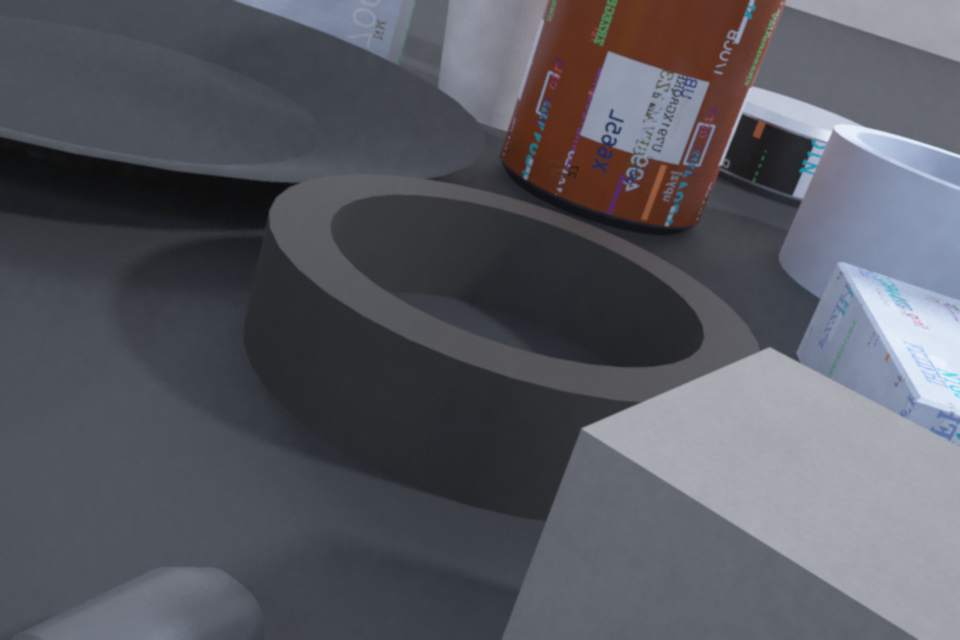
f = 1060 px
3D dist the spot at 703,606 to the spot at 117,87 - 10.6 inches.
the spot at 208,366 to the spot at 695,288 straight line - 4.2 inches.
the spot at 117,87 depth beyond the spot at 695,288 - 3.2 inches.
sensor-to-spot at 11,247 distance - 8.2 inches.
